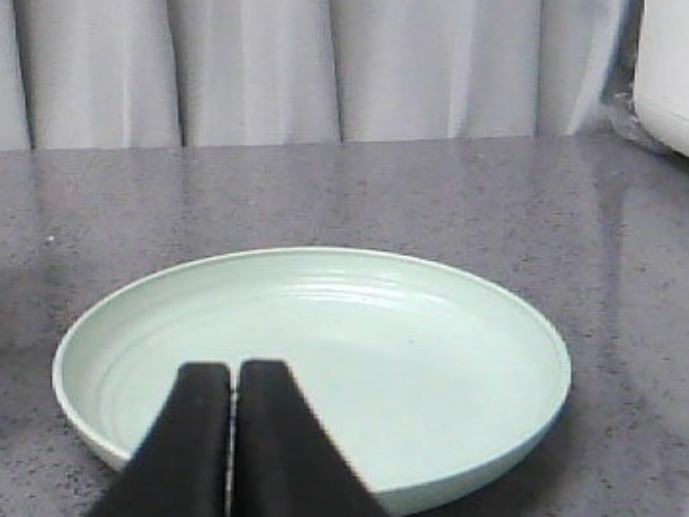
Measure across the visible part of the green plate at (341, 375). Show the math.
Physical size ≈ 19.2 cm
Opposite edges: (67, 330), (560, 412)
Apparent size = sqrt((560 - 67)^2 + (412 - 330)^2) = 500 px
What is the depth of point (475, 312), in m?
0.416
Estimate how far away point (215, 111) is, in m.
0.777
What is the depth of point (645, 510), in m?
0.318
